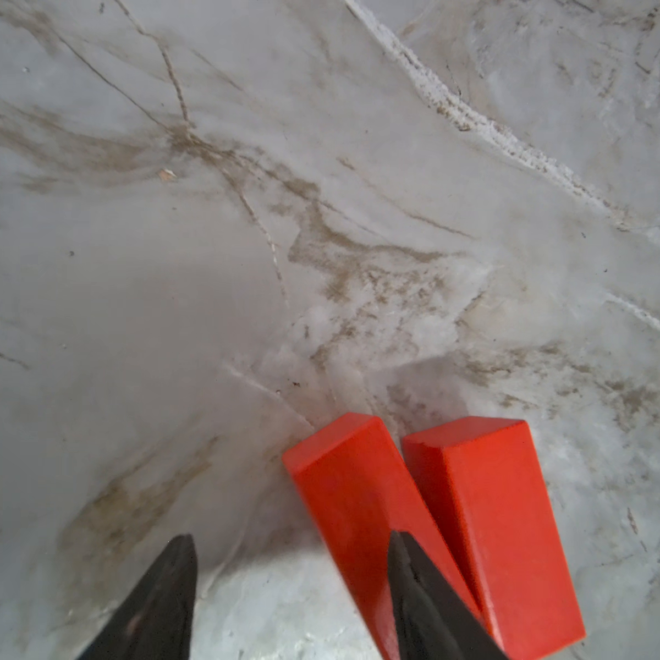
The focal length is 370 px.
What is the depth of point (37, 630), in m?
0.113
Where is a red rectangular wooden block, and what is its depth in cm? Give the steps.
Pixel: (347, 468)
Opposite edges: (332, 557), (426, 508)
Apparent span = √((426 - 332)² + (557 - 508)²) = 106 px
Real span ≈ 2.9 cm
Depth = focal length × real span / apparent span = 370 × 2.9 / 106 = 10.1 cm
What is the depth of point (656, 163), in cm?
16.9
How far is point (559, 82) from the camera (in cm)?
16.6
